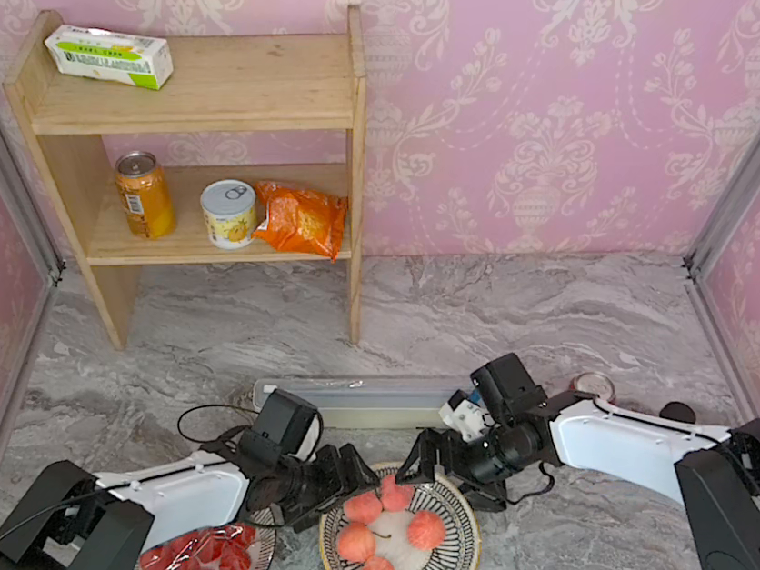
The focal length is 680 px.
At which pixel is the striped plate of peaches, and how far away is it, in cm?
(401, 548), 88.8 cm
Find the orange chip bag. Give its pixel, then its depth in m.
(292, 220), 0.922 m
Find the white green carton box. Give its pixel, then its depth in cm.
(121, 55), 79.3 cm
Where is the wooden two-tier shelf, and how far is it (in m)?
(67, 94), 0.821 m
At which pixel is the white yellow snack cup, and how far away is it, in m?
(229, 206), 0.923 m
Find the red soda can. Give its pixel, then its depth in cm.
(589, 381), 92.8 cm
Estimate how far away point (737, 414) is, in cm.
104.0
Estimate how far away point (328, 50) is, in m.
0.890
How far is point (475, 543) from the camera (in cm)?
86.7
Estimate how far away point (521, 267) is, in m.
1.234
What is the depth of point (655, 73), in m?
0.976
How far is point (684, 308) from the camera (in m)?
1.166
